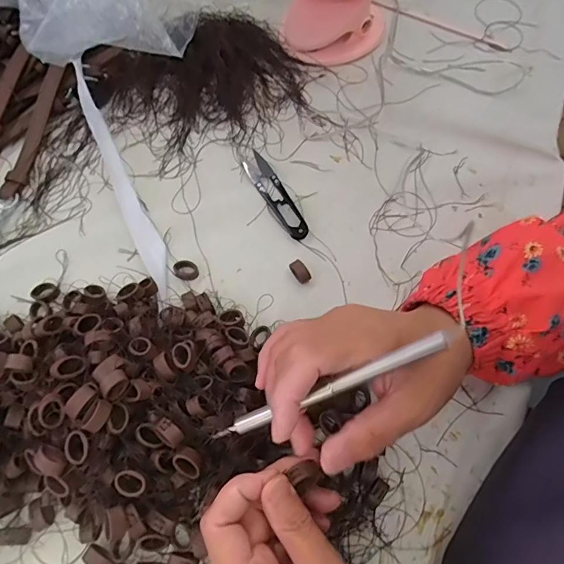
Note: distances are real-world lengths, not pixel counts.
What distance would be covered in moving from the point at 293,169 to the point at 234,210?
0.227 ft

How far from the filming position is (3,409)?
294 millimetres

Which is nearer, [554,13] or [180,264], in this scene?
[180,264]

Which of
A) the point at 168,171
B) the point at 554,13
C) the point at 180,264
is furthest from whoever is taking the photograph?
the point at 554,13

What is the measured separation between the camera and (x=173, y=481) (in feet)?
0.94

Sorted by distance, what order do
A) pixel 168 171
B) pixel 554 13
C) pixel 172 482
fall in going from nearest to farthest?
pixel 172 482 → pixel 168 171 → pixel 554 13

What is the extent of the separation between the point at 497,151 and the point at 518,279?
0.20m

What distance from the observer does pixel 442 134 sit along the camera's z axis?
0.42 meters

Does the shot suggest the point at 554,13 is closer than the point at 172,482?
No

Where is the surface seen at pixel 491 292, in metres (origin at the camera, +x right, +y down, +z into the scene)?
(0.133, 0.006, 0.277)

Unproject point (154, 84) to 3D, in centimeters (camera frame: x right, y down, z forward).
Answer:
(-13.1, -20.2, 44.6)

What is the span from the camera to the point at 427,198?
40.1 centimetres

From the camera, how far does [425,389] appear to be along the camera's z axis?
243mm

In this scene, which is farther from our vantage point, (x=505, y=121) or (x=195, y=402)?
(x=505, y=121)

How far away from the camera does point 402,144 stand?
1.399 feet

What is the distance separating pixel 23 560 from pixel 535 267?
0.40 m

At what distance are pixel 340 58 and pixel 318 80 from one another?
39 millimetres

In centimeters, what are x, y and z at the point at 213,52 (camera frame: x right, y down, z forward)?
(-6.7, -22.2, 42.3)

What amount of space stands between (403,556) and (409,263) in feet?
0.73

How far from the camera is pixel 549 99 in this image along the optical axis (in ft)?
1.40

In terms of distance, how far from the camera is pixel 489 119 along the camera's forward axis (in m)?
0.43

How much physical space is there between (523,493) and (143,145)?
0.41m

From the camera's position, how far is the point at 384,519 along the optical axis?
0.997ft
